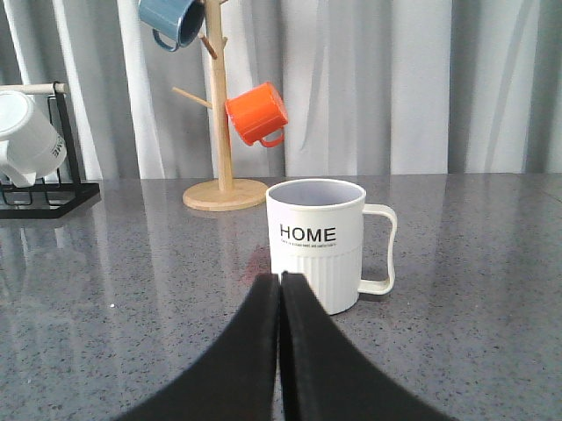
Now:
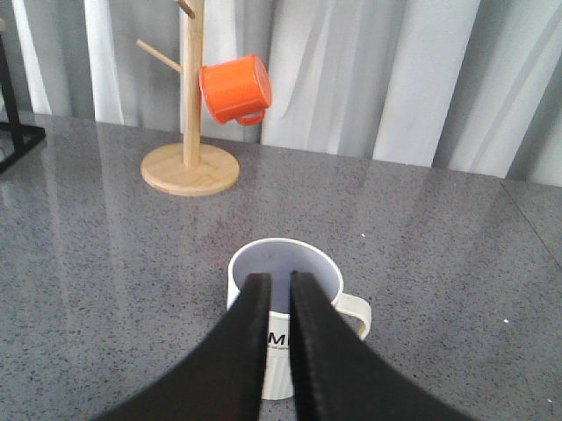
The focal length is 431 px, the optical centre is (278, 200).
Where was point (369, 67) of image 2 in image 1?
[370, 92]
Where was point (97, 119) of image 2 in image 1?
[142, 177]
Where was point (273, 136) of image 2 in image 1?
[296, 168]
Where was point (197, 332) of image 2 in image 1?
[246, 287]
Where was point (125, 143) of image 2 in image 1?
[167, 187]
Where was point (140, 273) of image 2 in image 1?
[190, 257]
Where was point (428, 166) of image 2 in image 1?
[445, 172]
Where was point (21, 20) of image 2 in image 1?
[77, 101]
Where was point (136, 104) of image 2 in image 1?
[174, 160]
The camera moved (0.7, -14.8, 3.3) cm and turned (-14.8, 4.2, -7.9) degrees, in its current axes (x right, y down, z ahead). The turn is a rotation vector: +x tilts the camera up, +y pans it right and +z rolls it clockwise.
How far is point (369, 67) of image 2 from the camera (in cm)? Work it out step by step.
Same point in image 1: (370, 92)
Lens distortion: small
With the camera's turn undone = (370, 92) rotated by (14.8, -4.2, 7.9) degrees = (368, -21)
Parallax in y = -21 - 67 = -88 px
Pixels from centre = -21 - 200 = -221 px
Depth = (focal length * move down - pixels from centre * move ahead) / parallax = (431 * (-14.8) - (-221) * 3.3) / (-88) = (-6378.8 - (-729.3)) / (-88) = -5649.5 / (-88) = 64.2 cm
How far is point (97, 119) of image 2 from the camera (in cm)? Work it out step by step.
Same point in image 1: (142, 177)
Lens distortion: small
With the camera's turn undone = (142, 177) rotated by (14.8, -4.2, 7.9) degrees = (111, 36)
Parallax in y = 36 - 119 = -83 px
Pixels from centre = 36 - 200 = -164 px
Depth = (focal length * move down - pixels from centre * move ahead) / parallax = (431 * (-14.8) - (-164) * 3.3) / (-83) = (-6378.8 - (-541.2)) / (-83) = -5837.6 / (-83) = 70.3 cm
